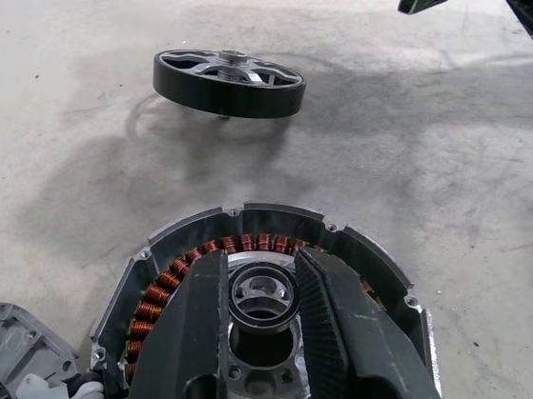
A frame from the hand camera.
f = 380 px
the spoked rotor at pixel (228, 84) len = 7.7 centimetres
